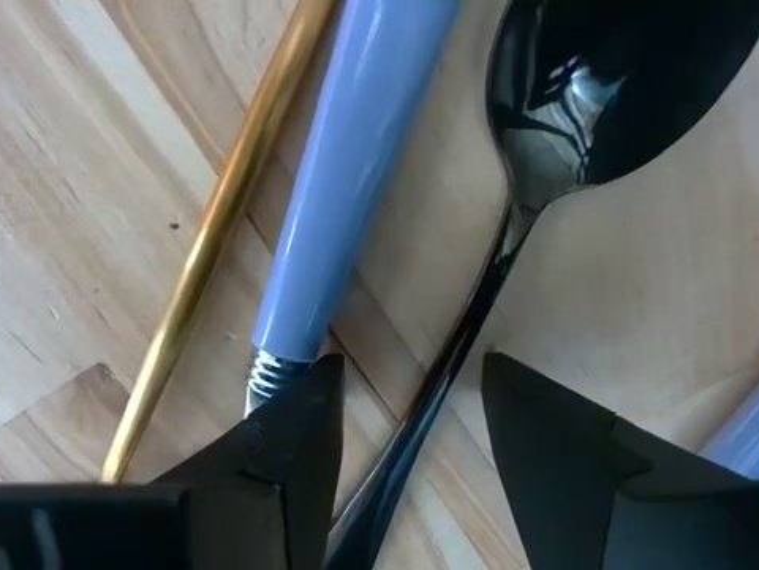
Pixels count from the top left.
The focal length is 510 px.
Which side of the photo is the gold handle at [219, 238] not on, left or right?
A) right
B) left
A
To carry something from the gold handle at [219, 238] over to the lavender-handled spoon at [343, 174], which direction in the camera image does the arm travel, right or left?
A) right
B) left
A
